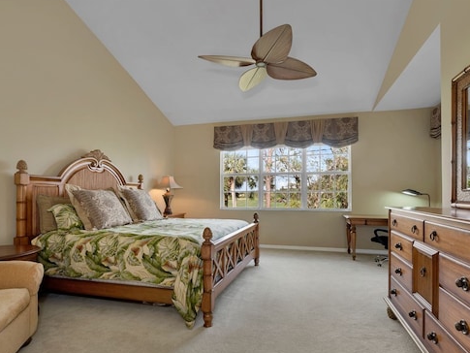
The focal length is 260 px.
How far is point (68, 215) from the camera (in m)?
2.855
